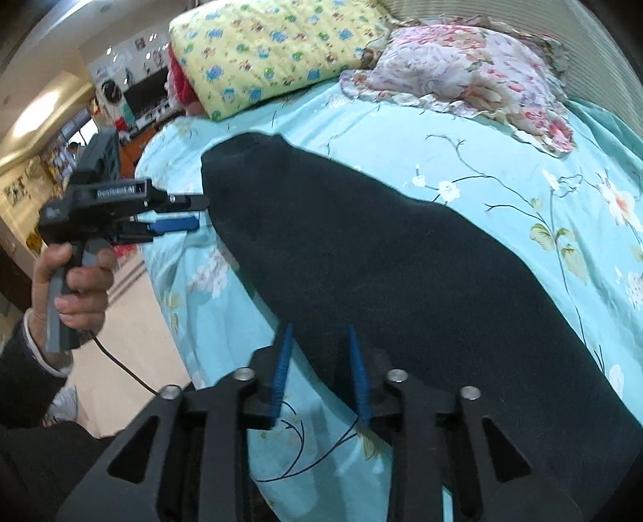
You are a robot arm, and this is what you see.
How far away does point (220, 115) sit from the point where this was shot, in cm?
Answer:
Maybe 42.3 centimetres.
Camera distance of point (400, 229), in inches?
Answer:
Roughly 7.1 inches.
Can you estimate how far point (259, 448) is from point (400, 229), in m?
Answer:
The distance is about 0.195 metres.
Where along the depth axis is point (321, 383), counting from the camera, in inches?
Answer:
5.9 inches, roughly.
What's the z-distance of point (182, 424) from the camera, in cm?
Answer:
Point (182, 424) sits about 5.7 centimetres away.
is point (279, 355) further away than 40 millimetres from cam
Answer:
Yes.
